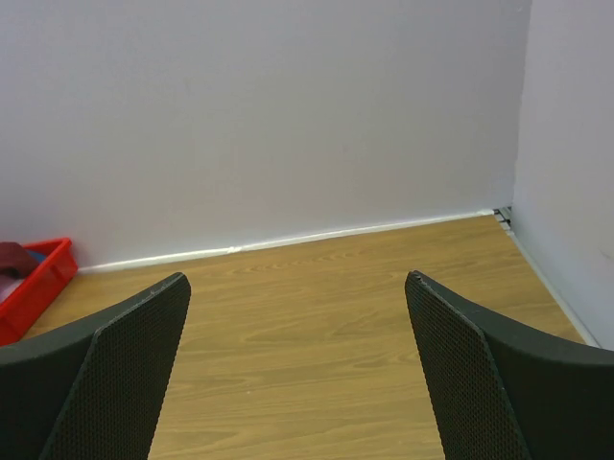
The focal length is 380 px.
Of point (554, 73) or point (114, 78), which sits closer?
point (554, 73)

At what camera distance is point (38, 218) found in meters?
0.78

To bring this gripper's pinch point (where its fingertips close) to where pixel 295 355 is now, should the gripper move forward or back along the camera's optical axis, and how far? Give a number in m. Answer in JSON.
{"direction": "forward", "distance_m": 0.371}

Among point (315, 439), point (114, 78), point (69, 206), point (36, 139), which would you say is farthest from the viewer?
point (69, 206)

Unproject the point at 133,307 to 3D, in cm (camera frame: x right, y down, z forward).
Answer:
(-5.0, 2.2, 10.7)

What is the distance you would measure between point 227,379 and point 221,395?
0.94 inches

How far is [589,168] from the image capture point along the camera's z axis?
472 mm

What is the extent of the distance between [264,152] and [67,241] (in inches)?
18.79

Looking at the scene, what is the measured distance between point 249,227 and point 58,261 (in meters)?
0.40

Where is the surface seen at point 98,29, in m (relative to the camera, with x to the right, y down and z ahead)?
(-0.328, -0.315, 0.577)

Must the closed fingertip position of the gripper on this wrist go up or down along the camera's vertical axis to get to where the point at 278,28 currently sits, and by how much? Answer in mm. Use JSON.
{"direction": "up", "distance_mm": 329}

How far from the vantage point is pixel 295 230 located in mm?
772

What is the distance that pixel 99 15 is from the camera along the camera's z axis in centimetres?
56.5

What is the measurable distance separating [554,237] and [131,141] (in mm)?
732

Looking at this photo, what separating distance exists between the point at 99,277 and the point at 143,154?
0.974 feet

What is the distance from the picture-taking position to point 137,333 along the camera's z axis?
0.350ft

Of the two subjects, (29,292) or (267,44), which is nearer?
(267,44)

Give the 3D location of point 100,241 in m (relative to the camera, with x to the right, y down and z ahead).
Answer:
(-0.453, 0.019, 0.808)

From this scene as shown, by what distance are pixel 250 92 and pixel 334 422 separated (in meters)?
0.51

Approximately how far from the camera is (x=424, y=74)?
1.955 feet

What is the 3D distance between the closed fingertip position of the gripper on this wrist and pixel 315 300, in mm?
463

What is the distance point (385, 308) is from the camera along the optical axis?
559 mm

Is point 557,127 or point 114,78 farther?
point 114,78

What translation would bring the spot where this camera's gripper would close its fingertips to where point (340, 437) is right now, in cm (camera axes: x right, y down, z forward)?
(4.0, 20.7, 26.3)

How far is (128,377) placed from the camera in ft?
0.33

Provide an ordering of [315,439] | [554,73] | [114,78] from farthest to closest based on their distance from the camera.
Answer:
[114,78]
[554,73]
[315,439]

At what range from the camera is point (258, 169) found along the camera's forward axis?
0.70 meters
